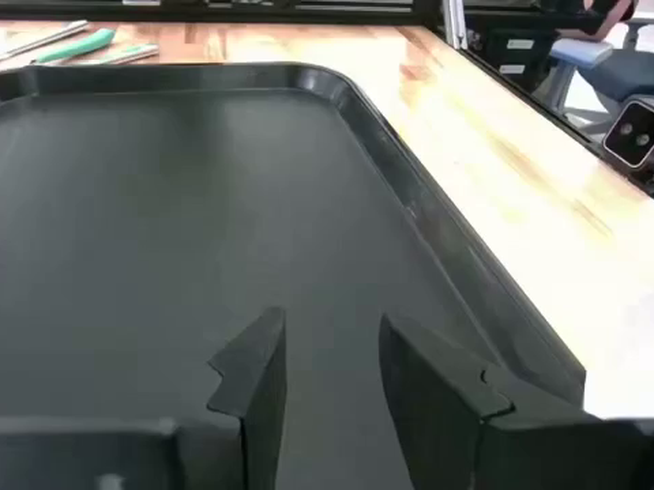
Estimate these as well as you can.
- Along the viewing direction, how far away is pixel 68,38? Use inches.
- 20.4 in
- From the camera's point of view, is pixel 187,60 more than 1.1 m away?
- no
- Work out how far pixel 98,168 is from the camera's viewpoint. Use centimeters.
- 29.7 cm
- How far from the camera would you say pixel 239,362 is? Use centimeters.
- 7.4 cm
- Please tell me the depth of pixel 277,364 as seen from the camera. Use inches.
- 3.2 in
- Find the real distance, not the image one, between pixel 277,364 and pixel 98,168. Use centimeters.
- 27.3 cm
